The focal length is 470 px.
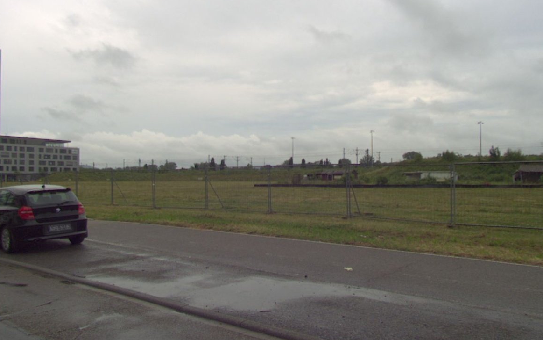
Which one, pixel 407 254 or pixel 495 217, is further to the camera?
pixel 495 217

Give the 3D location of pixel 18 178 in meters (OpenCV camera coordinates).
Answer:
(-17.27, 0.58, 31.21)

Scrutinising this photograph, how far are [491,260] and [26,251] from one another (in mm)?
9626

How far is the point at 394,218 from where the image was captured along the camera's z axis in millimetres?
16646

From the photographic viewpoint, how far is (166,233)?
13164 millimetres

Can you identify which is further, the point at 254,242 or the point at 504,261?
the point at 254,242

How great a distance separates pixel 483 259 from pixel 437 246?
1.53 m

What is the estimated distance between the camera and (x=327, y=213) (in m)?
19.0

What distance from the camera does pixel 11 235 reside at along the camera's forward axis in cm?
968

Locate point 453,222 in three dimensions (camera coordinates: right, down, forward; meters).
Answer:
(5.95, 1.67, 15.50)

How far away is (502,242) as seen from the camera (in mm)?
10465

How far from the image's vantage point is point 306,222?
47.3ft

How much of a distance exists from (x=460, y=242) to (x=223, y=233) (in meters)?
5.98

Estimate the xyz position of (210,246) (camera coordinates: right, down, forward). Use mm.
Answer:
(-1416, 1710, 10671)

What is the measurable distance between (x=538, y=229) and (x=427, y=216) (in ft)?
17.4

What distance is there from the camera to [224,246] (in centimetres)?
1050

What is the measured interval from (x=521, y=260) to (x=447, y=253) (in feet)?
4.15

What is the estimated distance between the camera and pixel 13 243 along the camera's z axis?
31.1 feet

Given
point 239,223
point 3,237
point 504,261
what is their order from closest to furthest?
point 504,261
point 3,237
point 239,223

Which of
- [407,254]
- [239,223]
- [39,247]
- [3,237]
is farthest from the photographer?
[239,223]

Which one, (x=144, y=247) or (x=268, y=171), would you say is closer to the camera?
(x=144, y=247)

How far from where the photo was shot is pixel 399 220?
1636cm

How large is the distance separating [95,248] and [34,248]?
1520 mm
